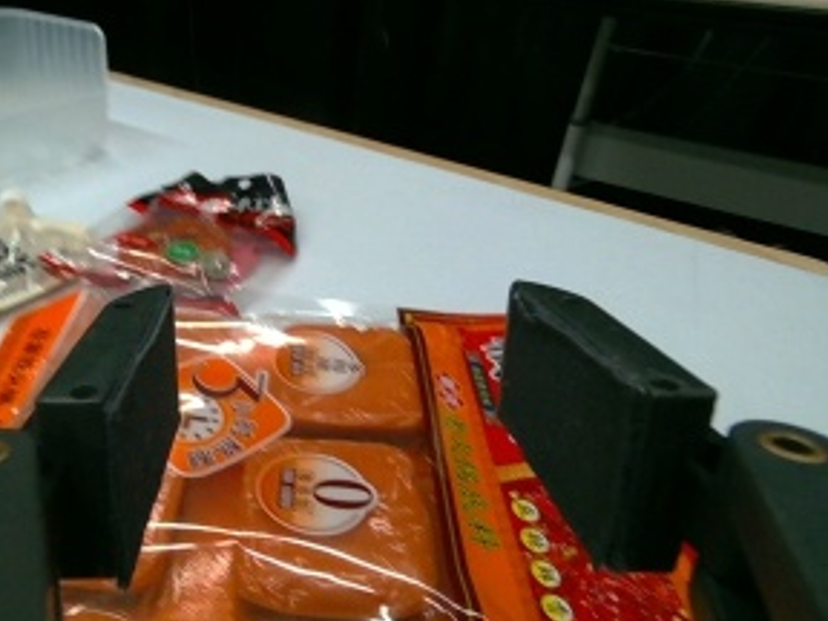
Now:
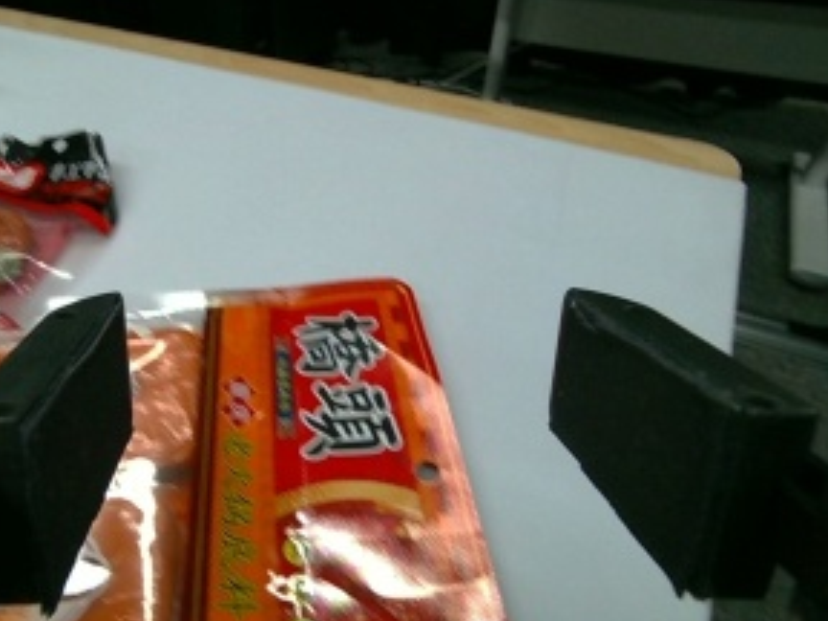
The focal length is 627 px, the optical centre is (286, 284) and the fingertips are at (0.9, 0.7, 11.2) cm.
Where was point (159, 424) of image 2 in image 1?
[380, 399]
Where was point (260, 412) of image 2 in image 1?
[467, 402]
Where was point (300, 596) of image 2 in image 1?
[534, 544]
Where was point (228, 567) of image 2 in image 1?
[470, 512]
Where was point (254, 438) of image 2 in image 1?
[467, 420]
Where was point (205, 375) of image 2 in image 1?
[420, 368]
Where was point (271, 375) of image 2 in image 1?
[469, 377]
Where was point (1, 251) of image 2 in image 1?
[213, 254]
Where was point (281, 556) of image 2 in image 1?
[511, 511]
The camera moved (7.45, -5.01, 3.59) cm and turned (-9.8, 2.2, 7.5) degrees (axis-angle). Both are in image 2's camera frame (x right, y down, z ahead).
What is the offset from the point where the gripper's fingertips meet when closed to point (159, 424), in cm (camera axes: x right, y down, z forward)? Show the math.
Same point in image 1: (380, 399)
Lens distortion: small
Without the rotation = (380, 399) rotated by (9.8, -2.2, -7.5) degrees = (361, 279)
Disparity in x = 361 - 159 = 202 px
Pixels from centre = 361 - 286 = 75 px
Depth = (focal length * move right - pixels from centre * move ahead) / disparity = (627 * 7.45 - 75 * 3.59) / 202 = (4671.15 - 269.25) / 202 = 4401.9 / 202 = 21.8 cm
Right of the camera = (x - centre x) * depth / focal length = (159 - 286) * 21.8 / 627 = -4.4 cm
Down from the camera = (y - centre y) * depth / focal length = (424 - 284) * 21.8 / 627 = 4.9 cm
From the fingertips = (right, down, depth) - fingertips = (-4.4, 4.9, 21.8) - (0.9, 0.7, 11.2) = (-5.3, 4.2, 10.6) cm
Is that point where the fingertips would close? no
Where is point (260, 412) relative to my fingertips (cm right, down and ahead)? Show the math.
Same point in image 1: (467, 402)
Lens distortion: small
Without the rotation = (467, 402) rotated by (9.8, -2.2, -7.5) degrees = (445, 271)
Disparity in x = 445 - 260 = 185 px
Pixels from centre = 445 - 286 = 159 px
Depth = (focal length * move right - pixels from centre * move ahead) / disparity = (627 * 7.45 - 159 * 3.59) / 185 = (4671.15 - 570.81) / 185 = 4100.34 / 185 = 22.2 cm
Right of the camera = (x - centre x) * depth / focal length = (260 - 286) * 22.2 / 627 = -0.9 cm
Down from the camera = (y - centre y) * depth / focal length = (412 - 284) * 22.2 / 627 = 4.5 cm
From the fingertips = (right, down, depth) - fingertips = (-0.9, 4.5, 22.2) - (0.9, 0.7, 11.2) = (-1.8, 3.8, 11.0) cm
Is that point where the fingertips would close? no
